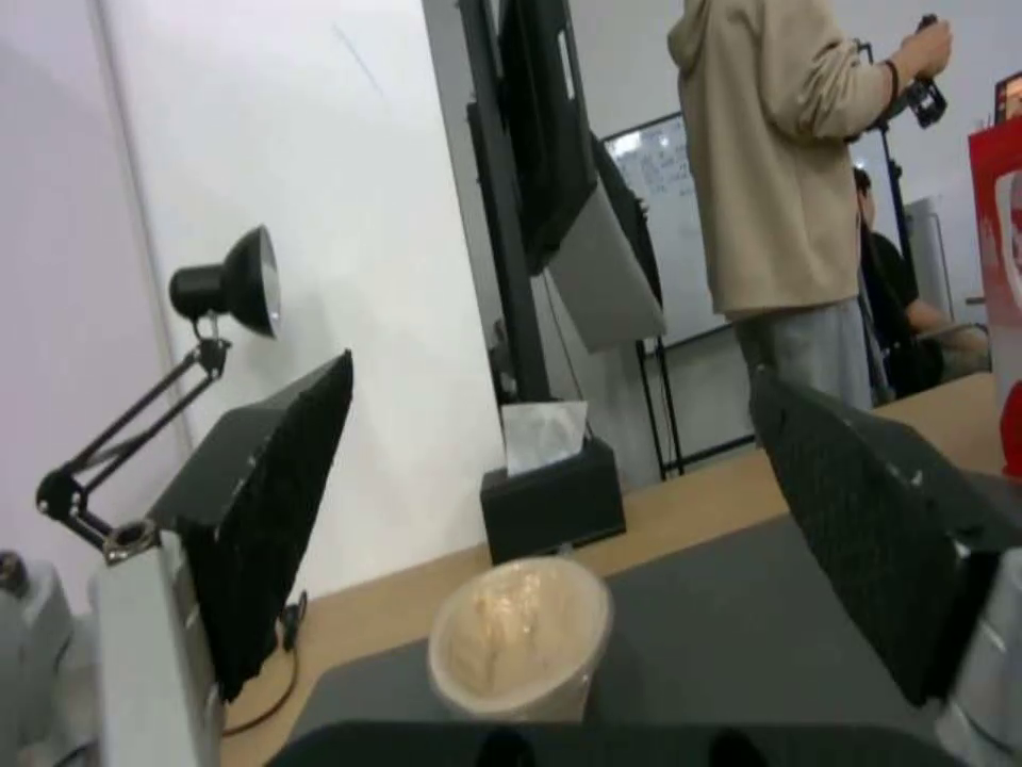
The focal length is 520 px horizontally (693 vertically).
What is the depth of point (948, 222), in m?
3.090
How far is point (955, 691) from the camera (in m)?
0.075
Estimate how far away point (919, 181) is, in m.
3.095
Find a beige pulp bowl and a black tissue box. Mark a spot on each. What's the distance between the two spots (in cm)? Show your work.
Beige pulp bowl: at (520, 635), depth: about 48.8 cm
Black tissue box: at (562, 504), depth: about 73.2 cm
Gap in the image plane: about 8.2 cm
Depth gap = 73.2 - 48.8 = 24.4 cm
Distance = sqrt(gap in the image plane^2 + depth gap^2) = sqrt(8.2^2 + 24.4^2) = 25.7 cm
